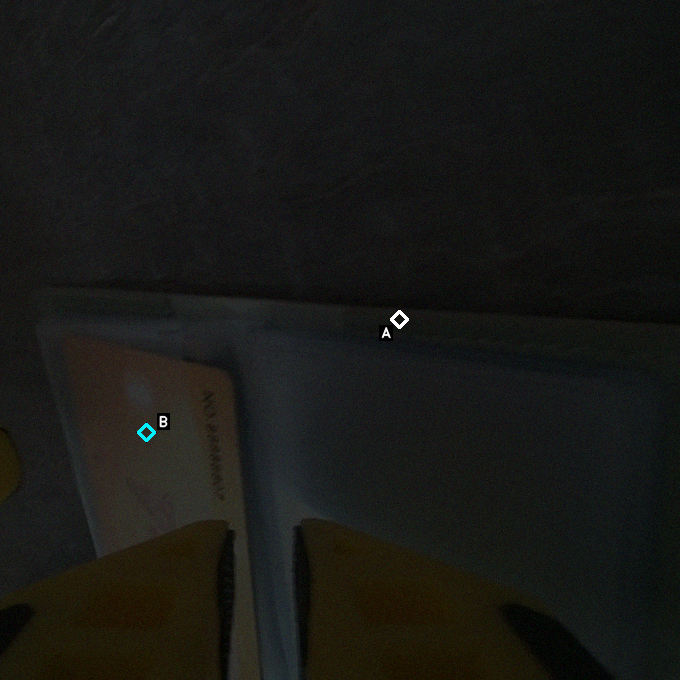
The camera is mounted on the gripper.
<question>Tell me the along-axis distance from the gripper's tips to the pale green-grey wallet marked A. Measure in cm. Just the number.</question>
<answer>1.2</answer>
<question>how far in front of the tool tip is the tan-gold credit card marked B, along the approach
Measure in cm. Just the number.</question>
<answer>4.3</answer>
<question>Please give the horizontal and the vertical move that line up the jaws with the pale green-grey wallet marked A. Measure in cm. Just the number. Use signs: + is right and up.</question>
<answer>[+2.1, +3.6]</answer>
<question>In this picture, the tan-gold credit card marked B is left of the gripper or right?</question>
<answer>left</answer>
